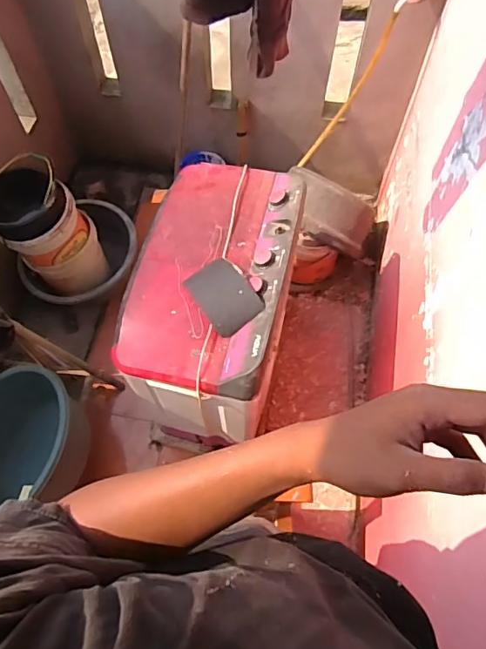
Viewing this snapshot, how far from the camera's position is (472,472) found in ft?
1.029

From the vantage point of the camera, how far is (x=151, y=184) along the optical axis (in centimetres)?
266.4

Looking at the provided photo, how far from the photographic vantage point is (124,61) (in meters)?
2.189

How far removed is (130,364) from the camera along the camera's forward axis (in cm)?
132.4

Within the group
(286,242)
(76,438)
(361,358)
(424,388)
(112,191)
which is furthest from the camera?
(112,191)

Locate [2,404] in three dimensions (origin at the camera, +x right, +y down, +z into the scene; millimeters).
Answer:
(-919, 300, 1918)

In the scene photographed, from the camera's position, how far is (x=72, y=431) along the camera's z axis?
1.835 m

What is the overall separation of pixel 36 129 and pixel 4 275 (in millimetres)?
693

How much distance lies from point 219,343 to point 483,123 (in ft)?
2.652

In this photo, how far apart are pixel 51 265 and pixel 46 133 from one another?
73.7cm

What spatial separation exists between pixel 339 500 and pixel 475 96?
146.4 cm

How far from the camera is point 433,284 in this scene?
137.9 centimetres

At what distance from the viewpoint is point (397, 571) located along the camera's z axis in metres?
1.403

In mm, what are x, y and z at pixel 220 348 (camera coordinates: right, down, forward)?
(-58, 56, 1312)

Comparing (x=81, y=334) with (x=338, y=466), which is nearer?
(x=338, y=466)

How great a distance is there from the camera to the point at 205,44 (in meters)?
2.053

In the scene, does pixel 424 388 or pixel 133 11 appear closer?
pixel 424 388

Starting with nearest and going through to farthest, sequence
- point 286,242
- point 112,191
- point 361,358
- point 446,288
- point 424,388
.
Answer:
point 424,388 < point 446,288 < point 286,242 < point 361,358 < point 112,191

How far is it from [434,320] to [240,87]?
1.353 metres

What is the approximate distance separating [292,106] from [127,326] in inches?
52.67

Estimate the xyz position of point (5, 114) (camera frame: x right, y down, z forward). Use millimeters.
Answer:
(-958, -852, 1972)

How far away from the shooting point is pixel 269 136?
2.277m

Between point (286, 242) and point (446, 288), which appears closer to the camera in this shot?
point (446, 288)
